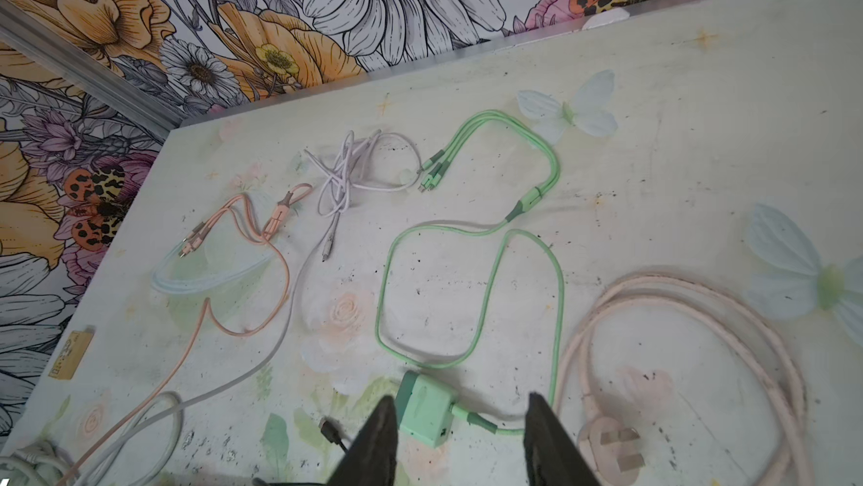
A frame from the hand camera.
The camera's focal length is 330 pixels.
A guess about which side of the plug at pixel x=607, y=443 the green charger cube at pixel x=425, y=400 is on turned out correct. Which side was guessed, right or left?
left

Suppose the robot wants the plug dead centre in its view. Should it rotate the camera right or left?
right

